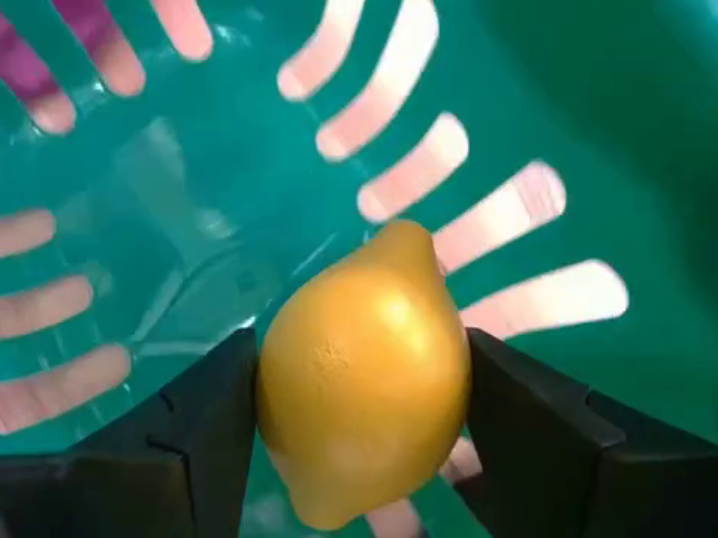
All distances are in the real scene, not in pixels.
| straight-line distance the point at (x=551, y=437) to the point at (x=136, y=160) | 15.9 cm |
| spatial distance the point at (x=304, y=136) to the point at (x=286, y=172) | 1.6 cm |
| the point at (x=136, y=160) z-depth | 17.1 cm |
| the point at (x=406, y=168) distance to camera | 17.5 cm |
